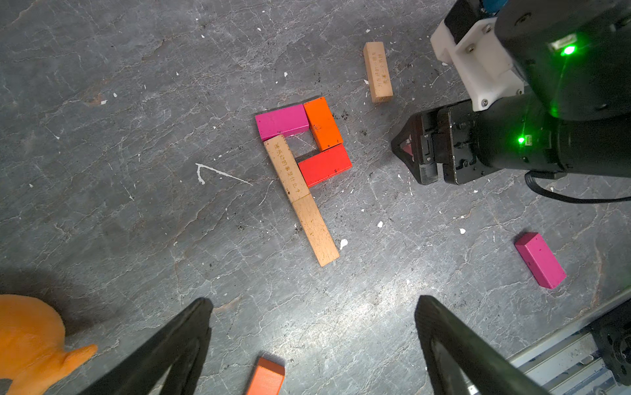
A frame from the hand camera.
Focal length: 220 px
measured distance the magenta @ (281, 120) to the red block @ (324, 164) (millimetres) ... 71
the red block @ (324, 164) camera distance (millimetres) ... 263
camera depth of the magenta @ (281, 120) (millimetres) ... 264
additional distance the surface at (330, 52) beyond the surface at (300, 296) (millimetres) ... 53
the surface at (108, 45) or the surface at (111, 344) farther away ... surface at (108, 45)
